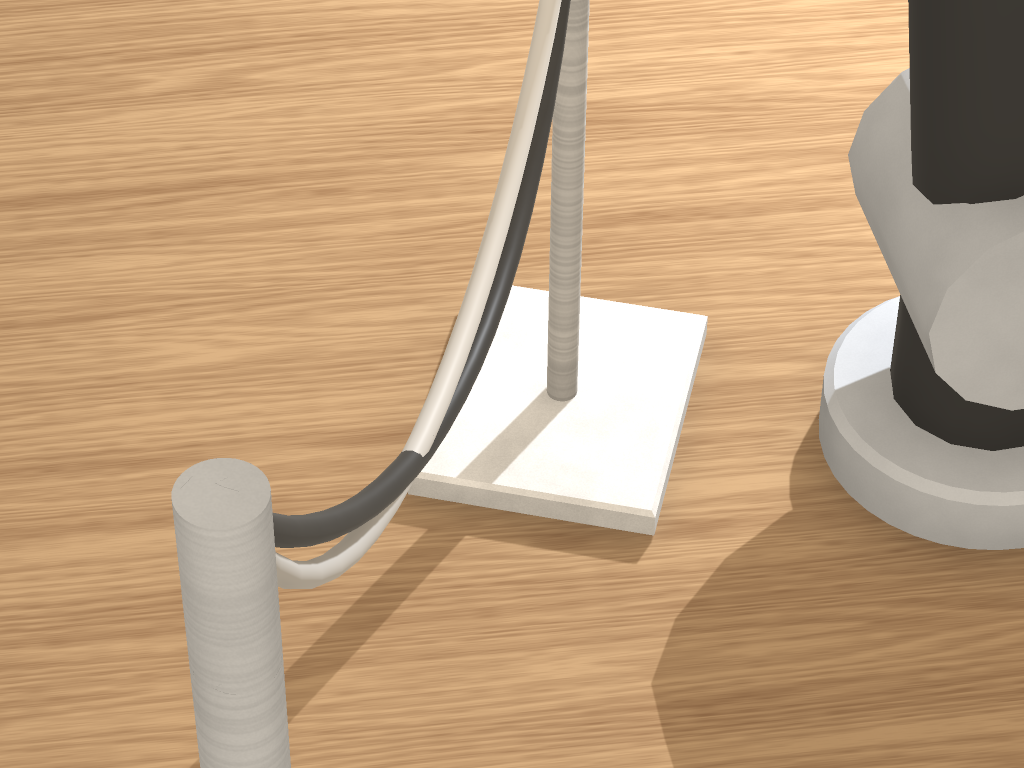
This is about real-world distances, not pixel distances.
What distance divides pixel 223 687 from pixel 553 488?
0.50 meters

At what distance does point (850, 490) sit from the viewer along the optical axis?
49.12 inches

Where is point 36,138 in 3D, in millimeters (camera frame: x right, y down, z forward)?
(-233, -120, 1425)

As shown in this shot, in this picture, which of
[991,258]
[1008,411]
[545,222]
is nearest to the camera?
[991,258]

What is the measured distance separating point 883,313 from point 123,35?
43.9 centimetres

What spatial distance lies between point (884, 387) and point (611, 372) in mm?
122

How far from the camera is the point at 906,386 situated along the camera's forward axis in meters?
1.23

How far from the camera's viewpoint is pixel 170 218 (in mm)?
1383

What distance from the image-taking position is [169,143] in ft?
4.67

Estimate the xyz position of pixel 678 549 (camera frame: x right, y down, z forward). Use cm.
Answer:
(7.1, 7.0, 123.2)

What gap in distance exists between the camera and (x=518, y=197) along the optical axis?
108.7 cm

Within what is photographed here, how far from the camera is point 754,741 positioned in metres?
1.16

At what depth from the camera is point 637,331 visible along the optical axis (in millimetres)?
1307

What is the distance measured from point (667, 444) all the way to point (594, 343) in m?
0.07

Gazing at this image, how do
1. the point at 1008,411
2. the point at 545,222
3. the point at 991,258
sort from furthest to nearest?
the point at 545,222 → the point at 1008,411 → the point at 991,258

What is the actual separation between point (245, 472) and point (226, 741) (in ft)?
0.28

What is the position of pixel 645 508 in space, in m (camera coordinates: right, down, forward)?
(0.056, 0.053, 1.228)

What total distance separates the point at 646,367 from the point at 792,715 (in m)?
0.19

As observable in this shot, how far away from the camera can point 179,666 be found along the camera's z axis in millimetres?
1183

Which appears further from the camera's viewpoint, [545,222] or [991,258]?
[545,222]

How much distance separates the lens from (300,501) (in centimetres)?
125.0

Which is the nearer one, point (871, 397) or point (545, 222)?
point (871, 397)
